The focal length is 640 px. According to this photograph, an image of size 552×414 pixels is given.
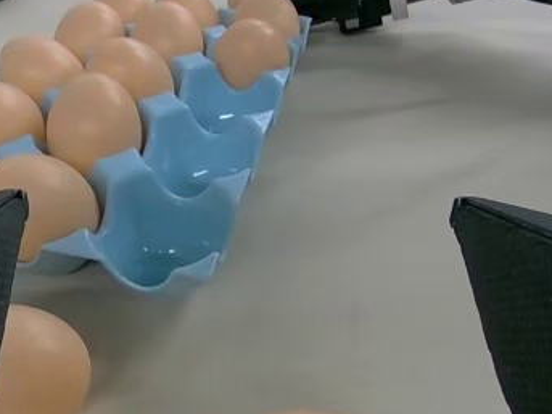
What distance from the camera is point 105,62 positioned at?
287 mm

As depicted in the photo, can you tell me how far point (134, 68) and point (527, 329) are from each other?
0.234m

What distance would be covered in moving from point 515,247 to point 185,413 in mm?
136

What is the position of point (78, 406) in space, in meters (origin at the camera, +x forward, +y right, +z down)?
(0.180, -0.057, 0.058)

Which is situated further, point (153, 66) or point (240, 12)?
point (240, 12)

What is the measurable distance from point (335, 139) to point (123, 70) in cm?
11.7

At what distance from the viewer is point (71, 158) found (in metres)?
0.251

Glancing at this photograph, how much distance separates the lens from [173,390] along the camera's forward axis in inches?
7.97

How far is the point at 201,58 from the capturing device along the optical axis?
1.064 ft

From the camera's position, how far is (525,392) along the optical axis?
87 mm

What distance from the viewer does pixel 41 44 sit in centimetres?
30.3

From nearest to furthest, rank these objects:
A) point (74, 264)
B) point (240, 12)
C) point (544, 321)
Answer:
point (544, 321)
point (74, 264)
point (240, 12)

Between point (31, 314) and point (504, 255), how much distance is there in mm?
136

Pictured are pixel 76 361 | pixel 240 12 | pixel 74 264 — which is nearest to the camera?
pixel 76 361

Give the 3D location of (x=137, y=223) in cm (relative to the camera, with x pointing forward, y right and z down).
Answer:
(23.5, -5.2, 0.6)

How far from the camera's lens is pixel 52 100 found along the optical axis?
0.911 ft

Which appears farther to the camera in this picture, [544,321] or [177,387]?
[177,387]

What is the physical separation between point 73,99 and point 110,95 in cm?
1.6

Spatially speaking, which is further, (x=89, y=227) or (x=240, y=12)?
(x=240, y=12)

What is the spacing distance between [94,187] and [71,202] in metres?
0.025

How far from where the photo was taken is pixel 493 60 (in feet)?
1.365

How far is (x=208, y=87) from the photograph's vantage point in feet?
1.043

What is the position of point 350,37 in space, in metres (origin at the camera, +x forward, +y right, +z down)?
(0.448, 0.051, -0.119)
